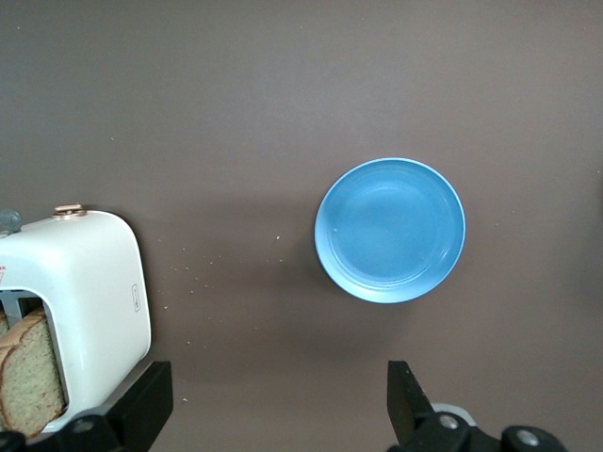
(1) Give me the range from the camera to the spot at column 47, row 163. Give it in inches. A rough figure will do. Say it as you would aloud.
Solution: nineteen inches
(2) Determine whether the spot at column 293, row 107 is positioned at a distance of less than 10 inches from the camera.
Solution: no
(3) Would you say the spot at column 76, row 364 is behind the spot at column 215, row 181, depth-wise, from the camera's view?
Solution: no
(4) Does the spot at column 53, row 354 lie farther from the camera than the spot at column 329, row 93?
Solution: no
